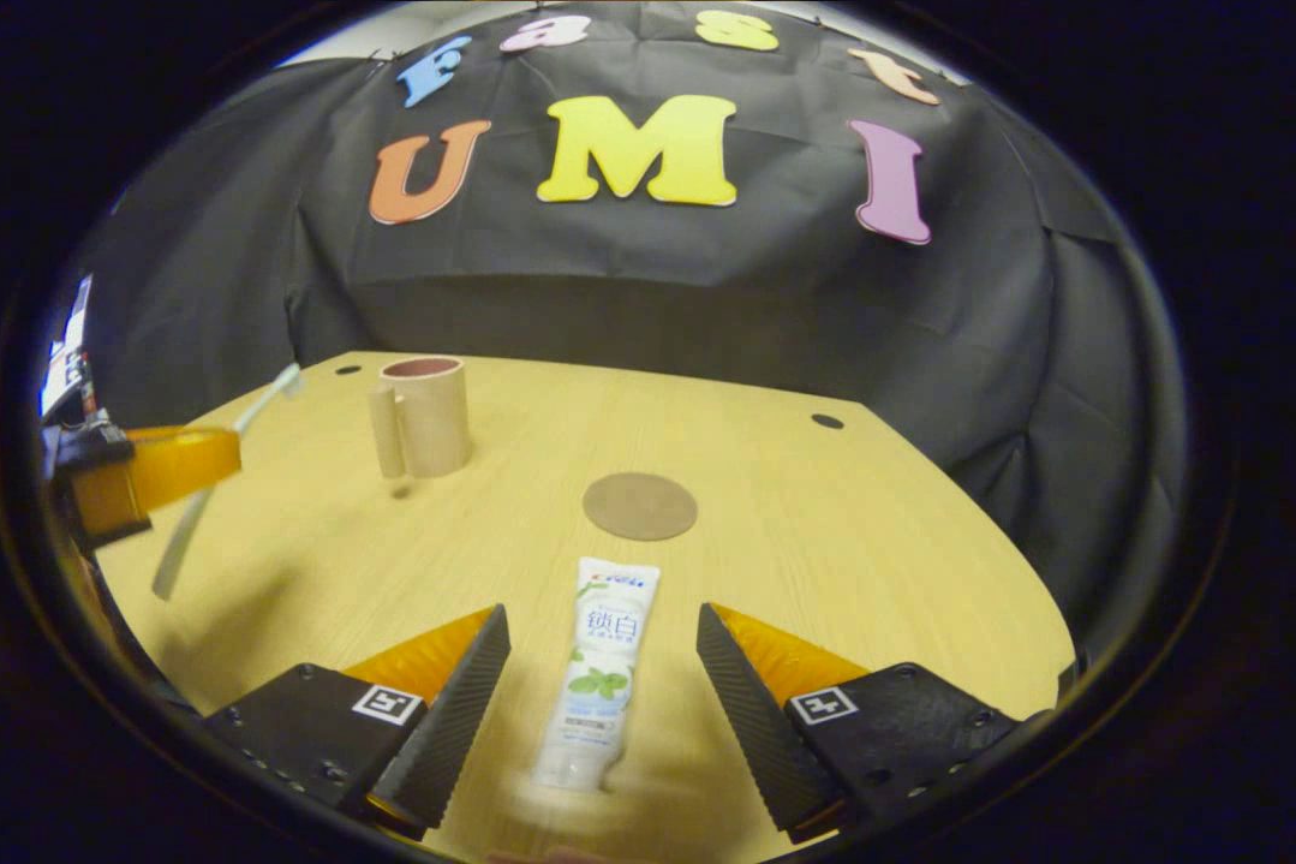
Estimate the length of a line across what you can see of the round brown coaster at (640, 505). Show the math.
True size ≈ 8.8 cm
Edges: (583, 498), (697, 515)
Size in the image = √((697 - 583)² + (515 - 498)²) = 115 px
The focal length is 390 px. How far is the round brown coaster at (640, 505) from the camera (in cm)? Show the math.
Depth = focal length · true size / size in the image = 390 · 8.8 / 115 = 29.8 cm
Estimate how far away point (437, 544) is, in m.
0.23
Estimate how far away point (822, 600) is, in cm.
19.8
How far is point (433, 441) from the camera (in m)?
0.28
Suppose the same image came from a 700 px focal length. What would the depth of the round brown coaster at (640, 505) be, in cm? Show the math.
Depth = focal length · true size / size in the image = 700 · 8.8 / 115 = 53.6 cm
